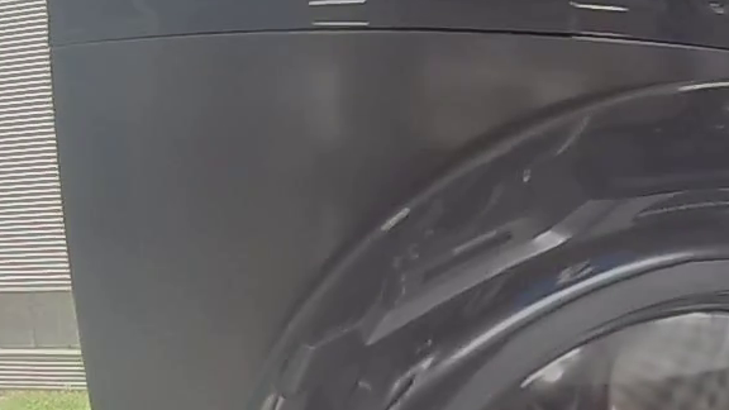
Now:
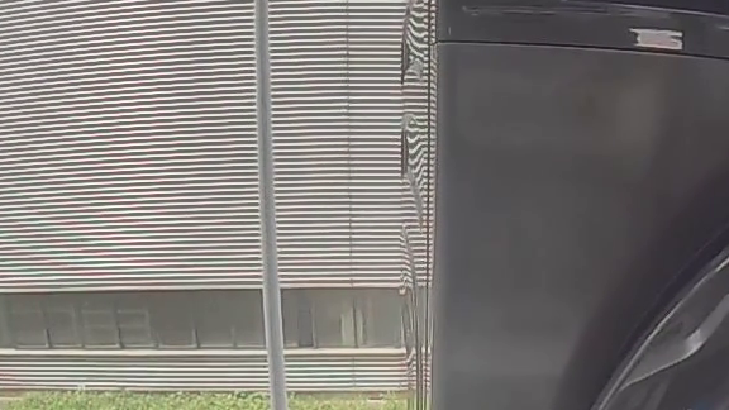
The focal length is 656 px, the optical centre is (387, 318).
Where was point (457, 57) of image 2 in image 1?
[99, 49]
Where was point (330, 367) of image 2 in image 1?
hidden
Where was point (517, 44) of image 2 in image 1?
[159, 29]
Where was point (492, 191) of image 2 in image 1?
[145, 190]
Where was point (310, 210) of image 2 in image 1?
hidden
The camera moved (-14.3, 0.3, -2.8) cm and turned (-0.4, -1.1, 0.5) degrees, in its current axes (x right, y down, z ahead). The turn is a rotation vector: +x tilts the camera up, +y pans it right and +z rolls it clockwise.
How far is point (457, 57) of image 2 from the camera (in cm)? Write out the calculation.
Match in image 1: (99, 49)
Lens distortion: too large to triangulate
Depth ≈ 27.2 cm
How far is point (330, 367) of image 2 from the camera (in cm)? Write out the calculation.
Match in image 1: hidden, so can't triangulate
Depth ≈ 104.4 cm
